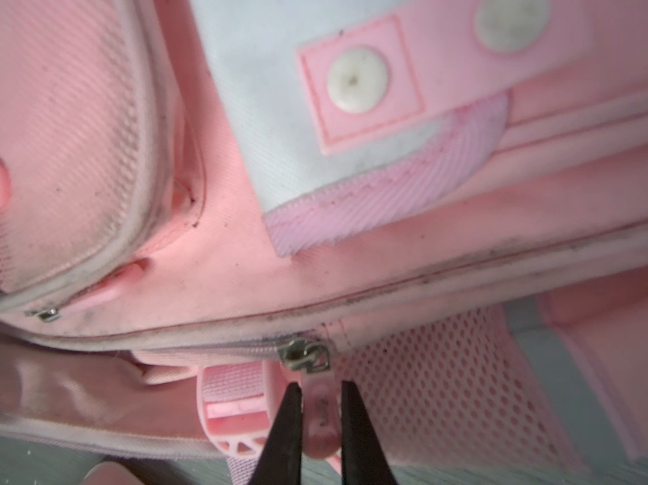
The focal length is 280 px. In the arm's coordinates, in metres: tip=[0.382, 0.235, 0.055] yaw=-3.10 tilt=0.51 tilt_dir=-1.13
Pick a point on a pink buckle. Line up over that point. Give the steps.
Pink buckle: at (236, 408)
Where the gripper would land: (321, 395)
Offset right in the image: about -0.028 m
Offset up in the image: about -0.005 m
Image right, in the arm's axes = (cos(yaw), sin(yaw)) = (cos(-3.10), sin(-3.10)) = (-0.999, -0.042)
Image up, in the arm's axes = (-sin(yaw), cos(yaw)) = (0.042, -0.999)
Move = offset right * image right + offset up * image up = -0.028 * (-0.999, -0.042) + (-0.005) * (0.042, -0.999) = (0.028, 0.006) m
Goal = tip + move = (0.382, 0.235) + (0.028, 0.006) = (0.410, 0.241) m
Distance to move = sqrt(0.028^2 + 0.006^2) = 0.029 m
Lined up to begin with (within 0.02 m)? 0.029 >= 0.02, so no
